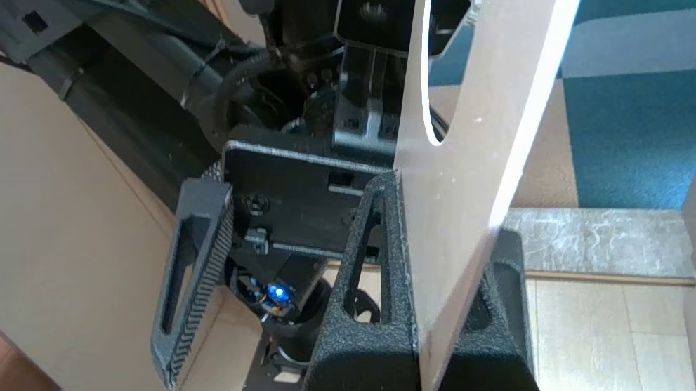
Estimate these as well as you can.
How much extra distance from the camera does pixel (666,145) have compared with pixel (88,268)?
Approximately 17.0 inches.
How much extra distance from the camera does pixel (599,198) have compared with pixel (50,347)?
Approximately 16.6 inches.
How much extra distance from the camera does pixel (192,376) have compared with pixel (107,284)?
Approximately 9.9 inches.
Not the pixel distance, the real one: how far is pixel (107,284) from pixel (50,347)?
Approximately 5.9 inches.
How far does the camera sit from pixel (135,306)?
Approximately 39.7 inches.
Distance from pixel (192,376) to pixel (88,268)?
Approximately 18.0 inches.
